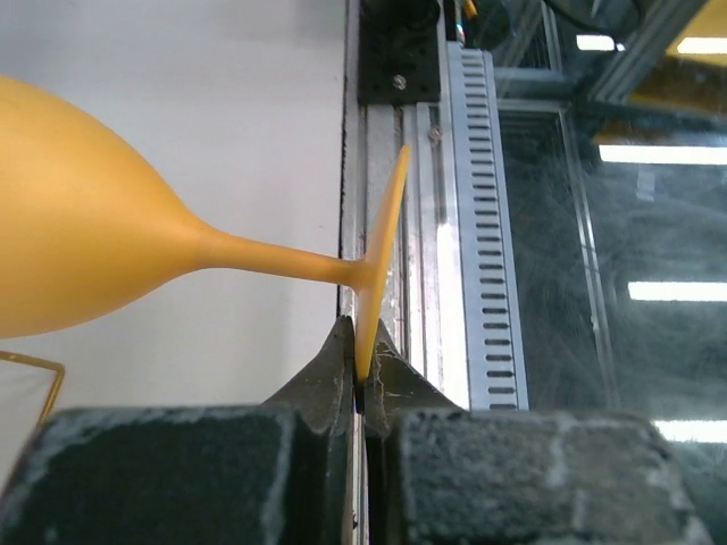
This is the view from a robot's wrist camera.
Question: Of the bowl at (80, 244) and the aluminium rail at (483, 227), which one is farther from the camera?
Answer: The aluminium rail.

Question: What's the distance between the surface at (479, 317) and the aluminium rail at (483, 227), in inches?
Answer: Roughly 2.8 inches.

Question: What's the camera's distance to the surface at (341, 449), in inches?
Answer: Roughly 2.0 inches.

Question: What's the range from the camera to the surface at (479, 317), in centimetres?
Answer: Roughly 31.6 centimetres.

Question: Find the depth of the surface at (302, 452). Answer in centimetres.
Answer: Roughly 4.1 centimetres.

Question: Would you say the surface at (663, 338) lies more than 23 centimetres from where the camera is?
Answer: Yes.

